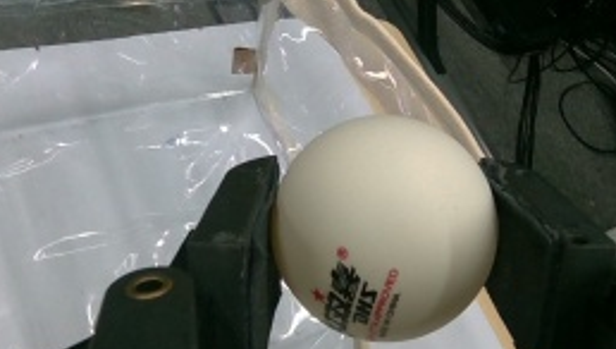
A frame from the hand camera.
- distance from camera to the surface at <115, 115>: 38.7 cm
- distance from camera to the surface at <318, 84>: 45.2 cm
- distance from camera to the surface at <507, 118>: 143.4 cm
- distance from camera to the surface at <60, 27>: 40.5 cm
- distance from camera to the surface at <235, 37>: 44.9 cm
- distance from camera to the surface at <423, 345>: 36.8 cm
